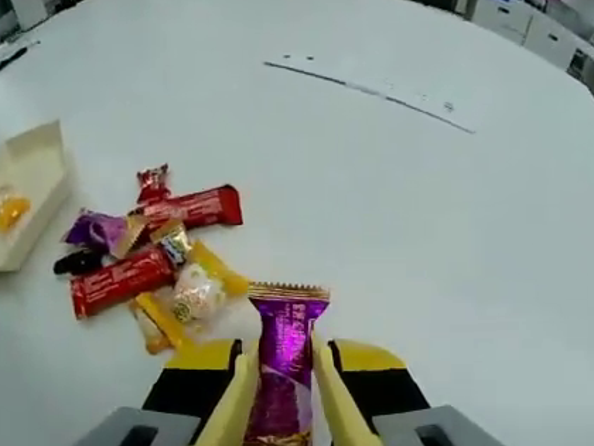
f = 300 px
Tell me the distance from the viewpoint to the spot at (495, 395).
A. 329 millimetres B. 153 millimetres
B. 153 millimetres
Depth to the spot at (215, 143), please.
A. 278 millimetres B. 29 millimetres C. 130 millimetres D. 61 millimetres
A. 278 millimetres
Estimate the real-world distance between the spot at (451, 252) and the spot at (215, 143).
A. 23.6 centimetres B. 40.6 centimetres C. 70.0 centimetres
A. 23.6 centimetres
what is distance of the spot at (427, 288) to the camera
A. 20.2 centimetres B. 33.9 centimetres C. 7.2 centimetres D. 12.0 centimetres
A. 20.2 centimetres
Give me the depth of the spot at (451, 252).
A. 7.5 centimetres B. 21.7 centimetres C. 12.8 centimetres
B. 21.7 centimetres
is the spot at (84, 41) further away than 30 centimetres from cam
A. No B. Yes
B. Yes
